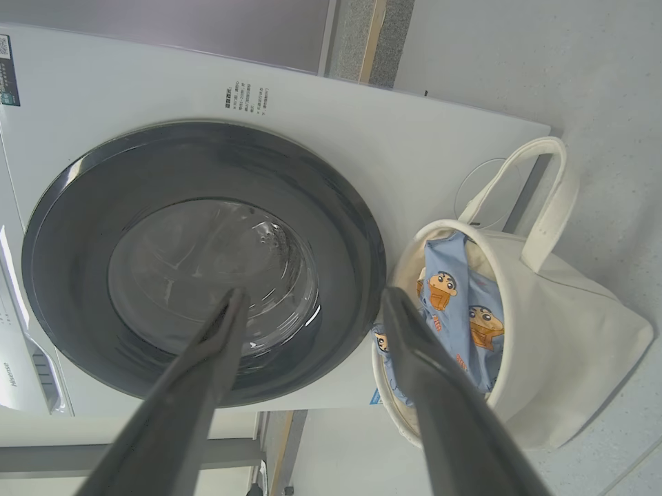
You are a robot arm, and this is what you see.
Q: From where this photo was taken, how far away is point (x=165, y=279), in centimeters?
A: 50.1
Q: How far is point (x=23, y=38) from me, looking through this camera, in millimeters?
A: 303
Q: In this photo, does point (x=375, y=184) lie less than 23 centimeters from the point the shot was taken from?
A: Nope.
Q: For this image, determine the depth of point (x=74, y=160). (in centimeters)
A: 33.9
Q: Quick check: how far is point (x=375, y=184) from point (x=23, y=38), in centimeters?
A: 41.6
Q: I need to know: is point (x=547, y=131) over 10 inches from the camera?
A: Yep.
